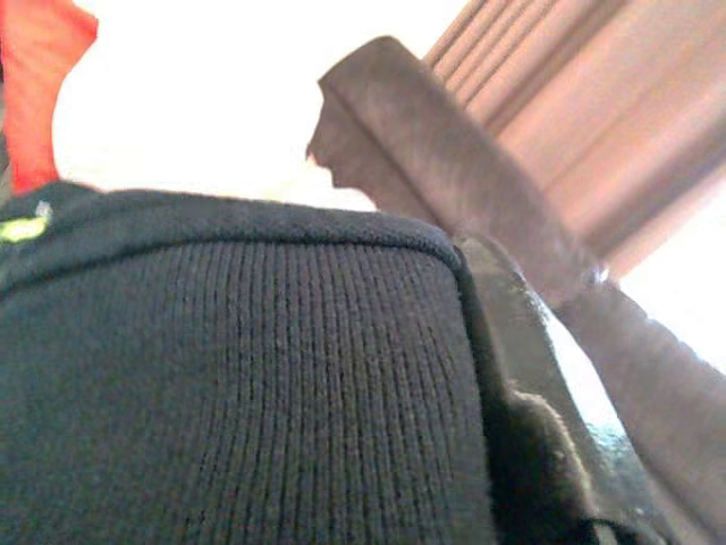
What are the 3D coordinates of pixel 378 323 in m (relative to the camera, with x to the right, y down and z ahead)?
(0.002, 0.007, 0.060)

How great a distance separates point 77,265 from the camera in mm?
64

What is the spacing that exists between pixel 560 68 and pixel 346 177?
56.4 centimetres

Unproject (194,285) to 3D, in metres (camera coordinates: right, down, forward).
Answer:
(-0.022, 0.002, 0.061)

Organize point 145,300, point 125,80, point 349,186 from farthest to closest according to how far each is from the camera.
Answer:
point 349,186
point 125,80
point 145,300

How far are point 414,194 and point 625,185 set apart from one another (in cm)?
46.6

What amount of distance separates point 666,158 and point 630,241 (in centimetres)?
18.2

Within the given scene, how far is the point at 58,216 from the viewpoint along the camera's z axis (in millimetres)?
70

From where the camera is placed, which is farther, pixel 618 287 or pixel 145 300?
pixel 618 287

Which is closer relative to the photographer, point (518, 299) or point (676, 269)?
point (518, 299)

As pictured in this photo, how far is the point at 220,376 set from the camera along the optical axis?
2.24 inches

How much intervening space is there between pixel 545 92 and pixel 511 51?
0.454 feet

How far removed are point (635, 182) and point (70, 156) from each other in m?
1.057

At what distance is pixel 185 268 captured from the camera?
6.2 centimetres

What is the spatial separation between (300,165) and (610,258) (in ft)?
2.261

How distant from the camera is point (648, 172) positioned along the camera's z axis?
38.34 inches

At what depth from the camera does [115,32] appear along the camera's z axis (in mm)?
665

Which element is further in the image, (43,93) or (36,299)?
(43,93)

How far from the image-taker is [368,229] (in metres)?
0.069

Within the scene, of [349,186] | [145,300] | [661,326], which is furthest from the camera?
[349,186]

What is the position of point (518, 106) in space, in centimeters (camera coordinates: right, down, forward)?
(38.4, -39.5, 113.0)

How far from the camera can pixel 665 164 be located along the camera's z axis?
3.135 feet

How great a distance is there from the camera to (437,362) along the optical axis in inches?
2.32
